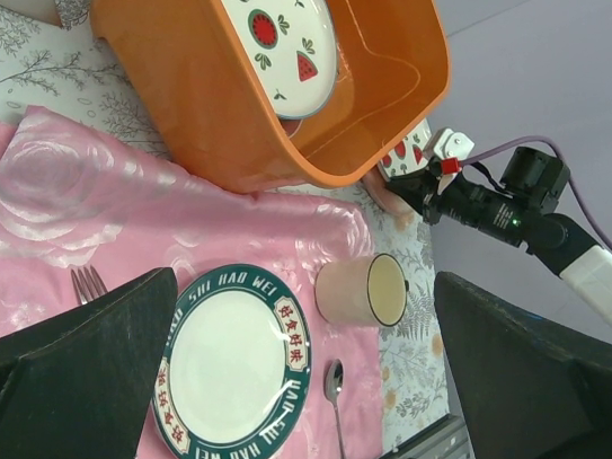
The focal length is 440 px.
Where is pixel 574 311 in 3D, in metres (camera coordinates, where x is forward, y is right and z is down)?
(0.707, 0.435, 0.133)

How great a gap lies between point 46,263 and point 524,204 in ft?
1.70

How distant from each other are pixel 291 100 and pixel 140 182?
19.6 cm

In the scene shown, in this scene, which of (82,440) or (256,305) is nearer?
(82,440)

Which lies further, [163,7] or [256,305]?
[256,305]

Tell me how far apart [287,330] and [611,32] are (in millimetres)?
695

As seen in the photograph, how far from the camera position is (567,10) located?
2.422 feet

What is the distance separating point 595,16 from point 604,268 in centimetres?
48.0

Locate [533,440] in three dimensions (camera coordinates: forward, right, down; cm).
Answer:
(8.3, 4.4, 4.0)

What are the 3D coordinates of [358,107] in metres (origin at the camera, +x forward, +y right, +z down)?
(0.621, 0.075, -0.171)

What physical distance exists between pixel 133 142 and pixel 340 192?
314 millimetres

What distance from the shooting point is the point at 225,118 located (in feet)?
1.09

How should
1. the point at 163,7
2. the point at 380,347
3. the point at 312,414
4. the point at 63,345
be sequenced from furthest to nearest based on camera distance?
the point at 380,347, the point at 312,414, the point at 163,7, the point at 63,345

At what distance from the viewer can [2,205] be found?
0.31m

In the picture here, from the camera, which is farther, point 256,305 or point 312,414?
point 312,414

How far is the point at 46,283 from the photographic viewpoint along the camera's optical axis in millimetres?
332

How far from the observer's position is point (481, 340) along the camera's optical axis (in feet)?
0.36

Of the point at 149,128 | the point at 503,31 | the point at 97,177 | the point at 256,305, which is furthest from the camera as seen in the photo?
the point at 503,31

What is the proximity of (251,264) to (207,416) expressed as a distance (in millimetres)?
159

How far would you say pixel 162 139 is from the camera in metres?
0.41

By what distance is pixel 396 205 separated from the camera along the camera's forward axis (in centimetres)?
70.8

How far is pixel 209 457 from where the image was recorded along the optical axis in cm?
40.3

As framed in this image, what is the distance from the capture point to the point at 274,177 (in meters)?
0.36
